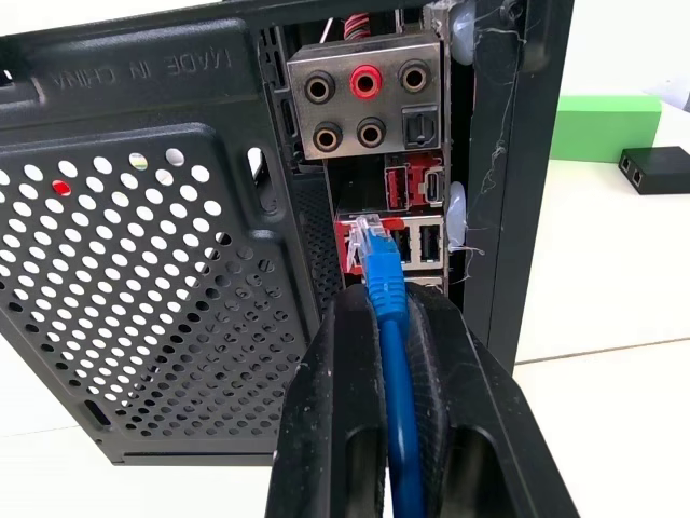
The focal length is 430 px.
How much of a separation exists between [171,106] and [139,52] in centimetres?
1.4

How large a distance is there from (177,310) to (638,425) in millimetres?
214

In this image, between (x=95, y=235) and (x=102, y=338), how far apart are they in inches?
1.93

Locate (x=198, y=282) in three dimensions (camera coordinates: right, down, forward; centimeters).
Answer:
(-4.8, 0.8, 14.4)

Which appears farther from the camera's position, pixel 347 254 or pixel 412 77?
pixel 347 254

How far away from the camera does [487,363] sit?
0.221ft

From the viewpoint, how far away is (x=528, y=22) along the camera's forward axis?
90mm

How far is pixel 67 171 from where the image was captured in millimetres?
121

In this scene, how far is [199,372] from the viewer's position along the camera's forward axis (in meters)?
0.173

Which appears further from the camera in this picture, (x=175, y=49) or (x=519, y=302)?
(x=519, y=302)

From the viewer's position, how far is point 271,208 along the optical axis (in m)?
0.131

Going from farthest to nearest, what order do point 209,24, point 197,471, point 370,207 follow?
point 197,471 → point 370,207 → point 209,24

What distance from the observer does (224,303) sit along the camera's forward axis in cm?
15.0

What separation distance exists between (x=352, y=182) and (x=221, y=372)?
96mm

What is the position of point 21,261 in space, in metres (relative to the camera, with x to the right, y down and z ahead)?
(-0.107, 0.001, 0.142)

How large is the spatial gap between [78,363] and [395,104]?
15.9 centimetres

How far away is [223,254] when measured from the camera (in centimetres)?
13.7

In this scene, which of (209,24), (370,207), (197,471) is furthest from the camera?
(197,471)

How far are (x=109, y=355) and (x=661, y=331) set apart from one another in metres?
0.286

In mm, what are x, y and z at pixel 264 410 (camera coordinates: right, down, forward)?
(-33, 66, 186)

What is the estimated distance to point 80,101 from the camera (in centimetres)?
11.0

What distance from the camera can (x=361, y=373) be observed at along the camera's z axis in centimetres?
6.4
